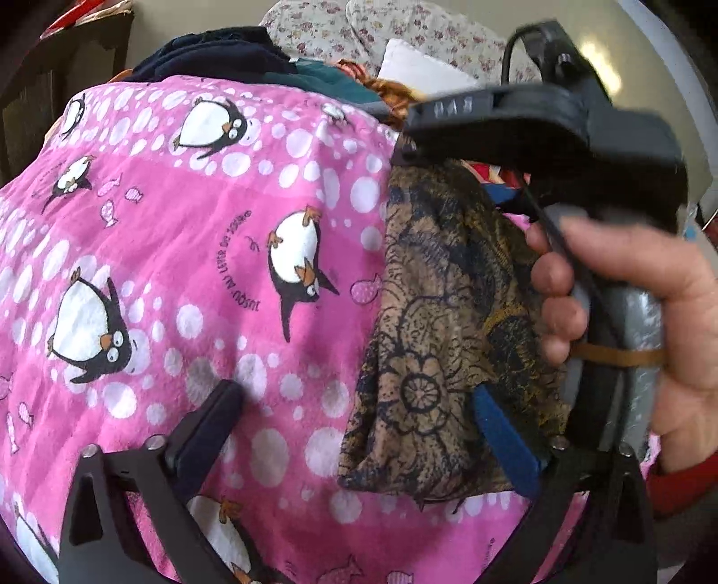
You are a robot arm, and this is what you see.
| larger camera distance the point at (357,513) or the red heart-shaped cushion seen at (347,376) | Red heart-shaped cushion not found. |
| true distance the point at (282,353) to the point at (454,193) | 12.3 cm. |
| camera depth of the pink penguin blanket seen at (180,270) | 10.7 cm. |
